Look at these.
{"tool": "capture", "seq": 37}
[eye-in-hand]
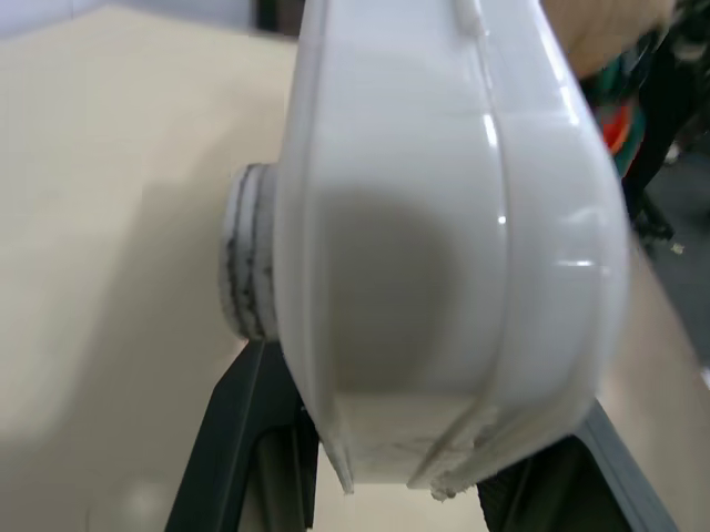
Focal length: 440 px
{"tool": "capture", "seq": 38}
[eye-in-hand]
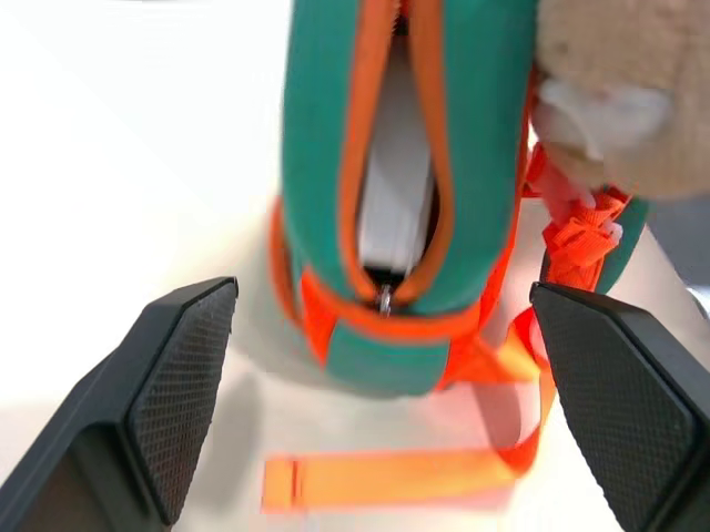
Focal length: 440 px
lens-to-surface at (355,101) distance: 82 millimeters
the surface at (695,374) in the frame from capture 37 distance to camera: 275 millimeters
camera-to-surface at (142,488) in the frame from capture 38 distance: 63 millimeters
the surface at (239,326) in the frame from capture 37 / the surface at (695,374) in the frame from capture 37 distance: 321 millimeters
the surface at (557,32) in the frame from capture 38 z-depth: 84 millimeters
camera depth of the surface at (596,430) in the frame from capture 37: 62 millimeters
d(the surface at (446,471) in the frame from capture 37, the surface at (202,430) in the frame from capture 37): 38 millimeters
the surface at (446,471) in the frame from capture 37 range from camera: 68 millimeters
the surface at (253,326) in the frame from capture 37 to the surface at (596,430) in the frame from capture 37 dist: 51 millimeters
